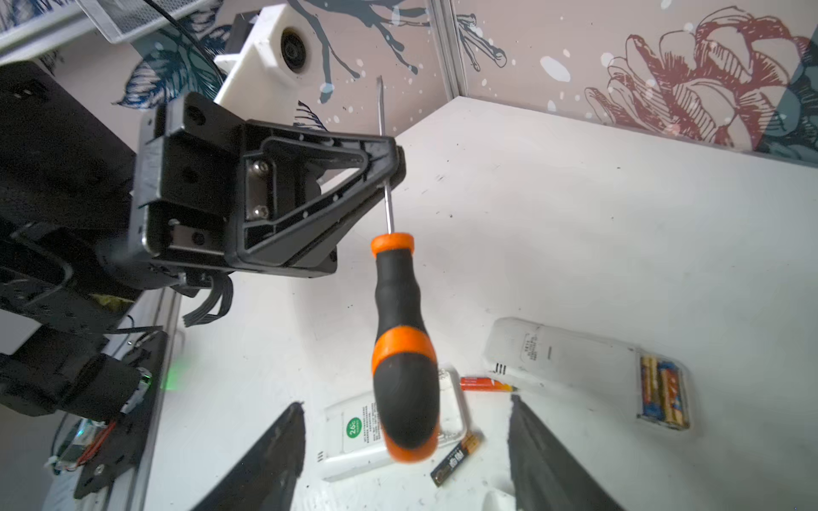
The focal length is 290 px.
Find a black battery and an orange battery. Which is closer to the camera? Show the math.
Black battery: at (456, 458), depth ≈ 21.5 cm
Orange battery: at (487, 383), depth ≈ 24.3 cm
Compare the depths: 21.5 < 24.3
Closer to the camera: black battery
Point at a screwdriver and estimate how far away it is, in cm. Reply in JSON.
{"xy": [401, 354], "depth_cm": 10.0}
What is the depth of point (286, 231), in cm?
12.8
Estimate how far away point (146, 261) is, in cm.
11.7
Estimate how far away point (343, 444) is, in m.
0.240
